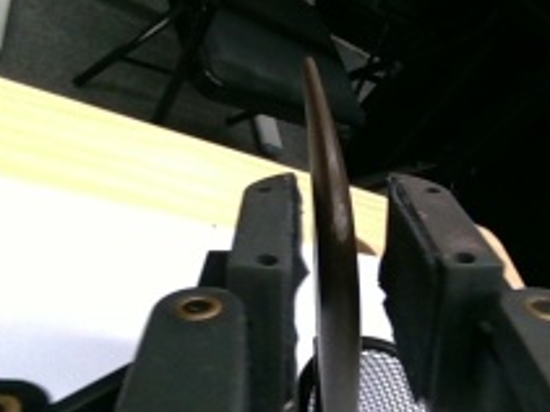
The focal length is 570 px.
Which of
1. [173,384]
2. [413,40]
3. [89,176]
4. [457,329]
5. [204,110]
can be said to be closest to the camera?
[173,384]

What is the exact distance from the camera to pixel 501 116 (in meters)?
1.308

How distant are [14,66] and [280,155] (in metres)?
0.706

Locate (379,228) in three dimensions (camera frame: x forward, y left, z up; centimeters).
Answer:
(50.0, -9.3, -2.0)

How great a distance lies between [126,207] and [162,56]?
1.340 meters

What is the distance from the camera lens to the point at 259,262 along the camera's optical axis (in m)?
0.086

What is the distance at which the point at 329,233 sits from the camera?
8.6 centimetres

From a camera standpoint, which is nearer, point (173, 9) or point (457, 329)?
point (457, 329)

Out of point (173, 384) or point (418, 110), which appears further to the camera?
point (418, 110)

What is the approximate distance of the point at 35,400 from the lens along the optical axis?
0.203 feet

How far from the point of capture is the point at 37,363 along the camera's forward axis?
9.32 inches

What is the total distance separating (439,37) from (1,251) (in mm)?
956

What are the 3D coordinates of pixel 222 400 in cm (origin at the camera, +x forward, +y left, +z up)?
(5.9, 0.5, -2.0)

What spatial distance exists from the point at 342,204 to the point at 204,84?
0.919 metres

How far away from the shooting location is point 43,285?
0.261 m

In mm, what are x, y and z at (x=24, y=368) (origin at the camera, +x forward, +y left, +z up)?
(232, 101, -66)

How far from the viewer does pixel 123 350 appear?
0.861 ft

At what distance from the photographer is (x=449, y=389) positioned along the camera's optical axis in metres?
0.085

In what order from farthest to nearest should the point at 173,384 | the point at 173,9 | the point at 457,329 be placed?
the point at 173,9, the point at 457,329, the point at 173,384

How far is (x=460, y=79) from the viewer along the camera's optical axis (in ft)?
4.392

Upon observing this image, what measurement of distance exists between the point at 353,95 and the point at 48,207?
93.5cm

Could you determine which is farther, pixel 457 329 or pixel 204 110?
pixel 204 110

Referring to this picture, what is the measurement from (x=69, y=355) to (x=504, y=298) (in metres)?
0.216
